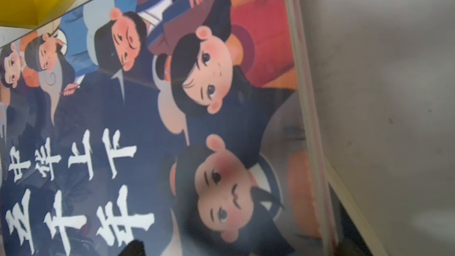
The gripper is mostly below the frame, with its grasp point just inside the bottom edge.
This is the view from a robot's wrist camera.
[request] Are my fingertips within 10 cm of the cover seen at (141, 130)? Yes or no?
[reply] Yes
